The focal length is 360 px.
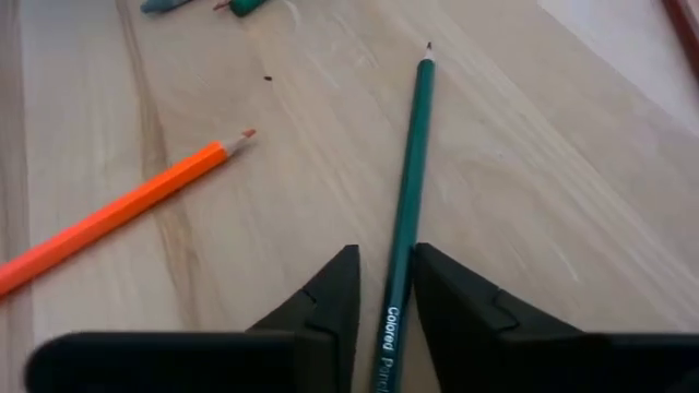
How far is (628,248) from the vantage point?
0.086 m

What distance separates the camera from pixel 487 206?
91mm

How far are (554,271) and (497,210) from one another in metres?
0.019

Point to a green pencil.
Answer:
(410,187)

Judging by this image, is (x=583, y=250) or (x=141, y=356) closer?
(x=141, y=356)

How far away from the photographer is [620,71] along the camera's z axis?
124 millimetres

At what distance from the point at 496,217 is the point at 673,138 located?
74 millimetres

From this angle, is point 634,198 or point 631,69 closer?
point 634,198

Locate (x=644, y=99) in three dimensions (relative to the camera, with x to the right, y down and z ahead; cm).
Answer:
(9.9, -3.4, 11.9)

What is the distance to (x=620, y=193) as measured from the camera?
0.335 feet

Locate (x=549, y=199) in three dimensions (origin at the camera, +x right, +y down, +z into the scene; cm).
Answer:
(5.2, 0.0, 9.3)

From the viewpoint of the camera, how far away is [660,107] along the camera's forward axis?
117 mm

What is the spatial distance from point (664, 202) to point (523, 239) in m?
0.051

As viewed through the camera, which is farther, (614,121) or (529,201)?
(614,121)

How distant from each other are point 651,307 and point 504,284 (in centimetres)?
3.4

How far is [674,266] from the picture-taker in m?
0.085

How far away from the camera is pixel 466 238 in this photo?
0.087m

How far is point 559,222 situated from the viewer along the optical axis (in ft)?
0.293
